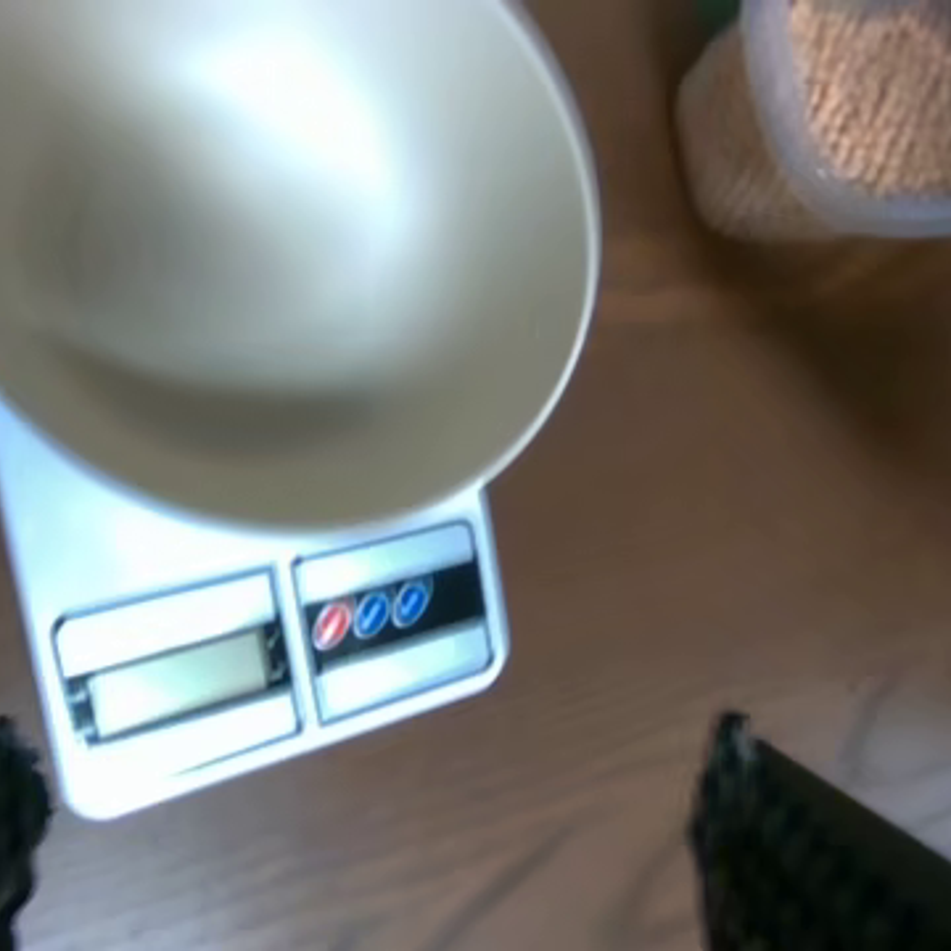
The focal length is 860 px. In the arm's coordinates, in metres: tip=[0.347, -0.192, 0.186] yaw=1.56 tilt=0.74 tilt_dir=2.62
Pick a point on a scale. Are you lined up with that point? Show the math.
Scale: at (239, 645)
Spot straight below the gripper: (128, 681)
Offset right in the picture ≈ 0.033 m
Offset up in the picture ≈ 0.010 m
Picture right, in the arm's axes = (cos(yaw), sin(yaw)) = (cos(1.56), sin(1.56)) = (0.011, 1.000)
Picture up, in the arm's axes = (-sin(yaw), cos(yaw)) = (-1.000, 0.011)
Move = offset right × picture right + offset up × picture up = 0.033 × (0.011, 1.000) + 0.010 × (-1.000, 0.011) = (-0.010, 0.033) m
Target = tip + move = (0.347, -0.192) + (-0.010, 0.033) = (0.337, -0.159) m
Length of the move = √((-0.010)² + 0.033²) = 0.034 m
Lined up (within 0.02 m)? 0.034 ≥ 0.02, so no
